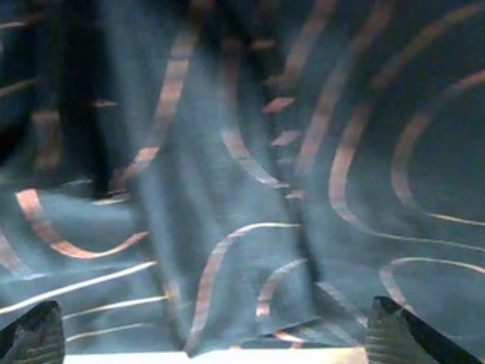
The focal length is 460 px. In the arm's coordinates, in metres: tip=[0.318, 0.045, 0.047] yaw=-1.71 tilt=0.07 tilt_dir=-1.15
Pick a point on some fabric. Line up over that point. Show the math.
Fabric: at (208, 128)
Spot straight below the gripper: (202, 205)
Offset right in the image ≈ 0.001 m
Offset up in the image ≈ 0.026 m
Image right, in the arm's axes = (cos(yaw), sin(yaw)) = (cos(-1.71), sin(-1.71)) = (-0.139, -0.990)
Image up, in the arm's axes = (-sin(yaw), cos(yaw)) = (0.990, -0.139)
Move = offset right × image right + offset up × image up = 0.001 × (-0.139, -0.990) + 0.026 × (0.990, -0.139) = (0.026, -0.005) m
New position = tip + move = (0.318, 0.045) + (0.026, -0.005) = (0.344, 0.040) m
Length of the move = √(0.026² + (-0.005)²) = 0.026 m
Lined up already (within 0.02 m)? 0.026 ≥ 0.02, so no
